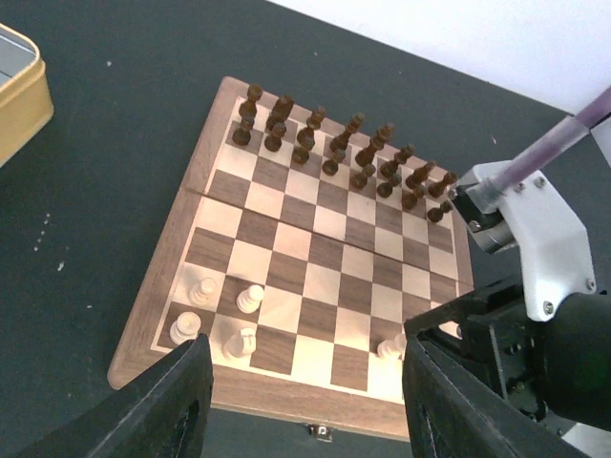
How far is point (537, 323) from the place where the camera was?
0.538 ft

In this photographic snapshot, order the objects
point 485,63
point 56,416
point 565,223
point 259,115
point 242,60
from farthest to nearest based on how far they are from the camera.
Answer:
1. point 485,63
2. point 242,60
3. point 259,115
4. point 56,416
5. point 565,223

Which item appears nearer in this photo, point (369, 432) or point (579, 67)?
point (369, 432)

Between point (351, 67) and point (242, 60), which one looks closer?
point (242, 60)

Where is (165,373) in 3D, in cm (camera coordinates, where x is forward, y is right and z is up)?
(7.1, -2.7, -2.7)

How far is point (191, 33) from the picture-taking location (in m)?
0.41

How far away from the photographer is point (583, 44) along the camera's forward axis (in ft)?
2.06

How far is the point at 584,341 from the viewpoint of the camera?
5.78 inches

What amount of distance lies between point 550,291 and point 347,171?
9.27 inches

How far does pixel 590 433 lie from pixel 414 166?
324mm

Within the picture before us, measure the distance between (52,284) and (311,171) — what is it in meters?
0.22

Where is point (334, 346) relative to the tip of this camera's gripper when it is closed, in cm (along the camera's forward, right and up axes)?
(18.6, 2.0, -5.4)

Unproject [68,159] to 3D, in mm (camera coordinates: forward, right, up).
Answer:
(290, -187, 56)

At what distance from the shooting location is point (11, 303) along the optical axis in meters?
0.23

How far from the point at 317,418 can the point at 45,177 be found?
264mm

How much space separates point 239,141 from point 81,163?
4.97 inches

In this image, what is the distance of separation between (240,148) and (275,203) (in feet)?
0.20

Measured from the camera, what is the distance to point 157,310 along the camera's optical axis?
0.24 meters

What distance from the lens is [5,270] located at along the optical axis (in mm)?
241

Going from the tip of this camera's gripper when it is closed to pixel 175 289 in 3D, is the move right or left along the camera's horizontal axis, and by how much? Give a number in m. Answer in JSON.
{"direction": "left", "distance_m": 0.090}

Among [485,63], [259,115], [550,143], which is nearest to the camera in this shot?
[550,143]

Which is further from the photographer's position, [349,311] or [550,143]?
[349,311]

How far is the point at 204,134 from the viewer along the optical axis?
322 mm

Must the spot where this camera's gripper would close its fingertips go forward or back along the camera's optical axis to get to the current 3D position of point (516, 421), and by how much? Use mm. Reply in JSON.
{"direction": "back", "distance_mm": 40}

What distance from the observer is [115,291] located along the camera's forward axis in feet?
0.86

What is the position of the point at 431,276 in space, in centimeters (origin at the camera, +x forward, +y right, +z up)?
(35.3, 11.8, -4.2)

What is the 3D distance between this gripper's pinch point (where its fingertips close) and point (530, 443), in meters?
0.05
